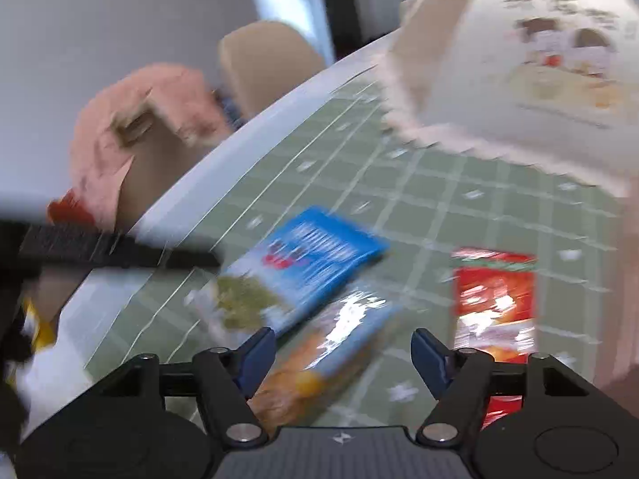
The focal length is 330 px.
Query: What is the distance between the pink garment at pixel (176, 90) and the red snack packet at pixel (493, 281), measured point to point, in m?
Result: 0.919 m.
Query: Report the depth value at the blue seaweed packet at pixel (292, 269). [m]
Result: 0.250 m.
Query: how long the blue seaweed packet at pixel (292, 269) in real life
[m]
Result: 0.145 m.
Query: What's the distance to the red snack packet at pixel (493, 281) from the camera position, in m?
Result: 0.227 m.
